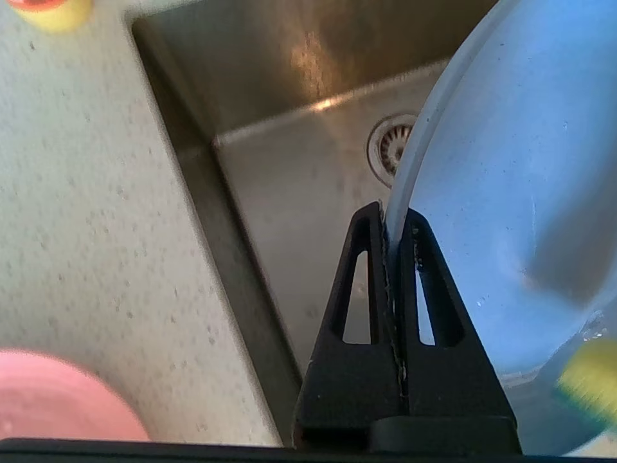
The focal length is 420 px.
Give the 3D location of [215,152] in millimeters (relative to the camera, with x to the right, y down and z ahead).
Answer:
(-113, -98, 528)

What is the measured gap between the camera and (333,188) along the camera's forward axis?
52.3 centimetres

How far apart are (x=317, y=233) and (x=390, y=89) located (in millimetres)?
226

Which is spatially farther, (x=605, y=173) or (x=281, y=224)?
(x=281, y=224)

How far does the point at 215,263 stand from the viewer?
0.953ft

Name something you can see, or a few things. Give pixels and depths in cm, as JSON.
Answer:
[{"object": "steel sink", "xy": [290, 179], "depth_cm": 52.4}, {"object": "drain strainer", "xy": [390, 144], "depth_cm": 54.0}, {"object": "grey-blue plate", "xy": [573, 160], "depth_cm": 17.7}, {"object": "salmon-pink plate", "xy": [27, 404], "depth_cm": 25.0}]

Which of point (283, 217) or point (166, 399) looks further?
point (283, 217)

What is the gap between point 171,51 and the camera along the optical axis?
15.66 inches

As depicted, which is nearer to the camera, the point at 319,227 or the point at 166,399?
the point at 166,399

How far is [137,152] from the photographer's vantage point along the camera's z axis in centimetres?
30.2

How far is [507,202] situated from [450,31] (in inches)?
17.48

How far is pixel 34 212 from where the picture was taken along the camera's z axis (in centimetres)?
28.9

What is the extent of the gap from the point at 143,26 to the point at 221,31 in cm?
7.7

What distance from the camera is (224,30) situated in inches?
15.93

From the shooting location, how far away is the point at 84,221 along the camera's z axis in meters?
0.287

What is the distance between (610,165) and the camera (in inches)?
7.26

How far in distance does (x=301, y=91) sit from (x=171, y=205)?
0.291m

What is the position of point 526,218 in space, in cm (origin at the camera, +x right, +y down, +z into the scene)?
(9.7, -0.6, 17.8)
